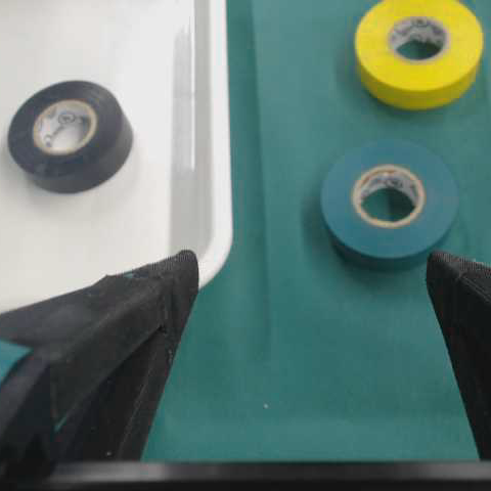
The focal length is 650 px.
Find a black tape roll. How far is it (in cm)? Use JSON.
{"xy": [70, 137], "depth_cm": 39.0}
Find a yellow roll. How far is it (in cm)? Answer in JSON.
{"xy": [404, 82], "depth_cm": 37.1}
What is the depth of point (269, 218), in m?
0.36
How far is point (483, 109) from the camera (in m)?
0.38
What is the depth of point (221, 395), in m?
0.32
